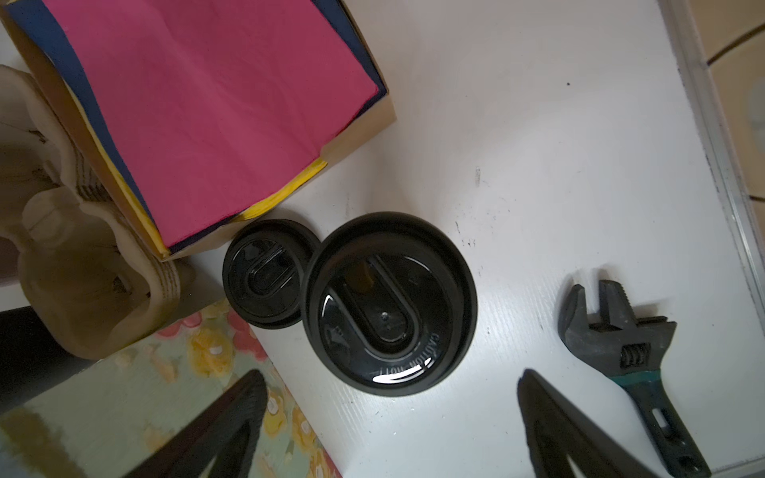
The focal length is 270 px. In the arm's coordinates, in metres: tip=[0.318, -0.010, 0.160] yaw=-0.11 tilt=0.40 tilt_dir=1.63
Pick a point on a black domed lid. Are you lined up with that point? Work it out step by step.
Black domed lid: pixel (269, 253)
Spot straight below the gripper: (394, 346)
Error right in the picture ≈ -0.110 m
Error up in the picture ≈ 0.026 m
Picture right, in the arm's axes = (cos(yaw), sin(yaw)) = (cos(-0.11), sin(-0.11)) = (0.994, -0.110)
Picture up, in the arm's axes = (-sin(yaw), cos(yaw)) = (0.110, 0.994)
Move = error right × picture right + error up × picture up = -0.110 × (0.994, -0.110) + 0.026 × (0.110, 0.994) = (-0.106, 0.038) m
Target = tip + move = (0.318, -0.010) + (-0.106, 0.038) = (0.212, 0.028) m
Length of the move = √((-0.106)² + 0.038²) = 0.113 m
Lined up (within 0.02 m)? 0.113 ≥ 0.02, so no
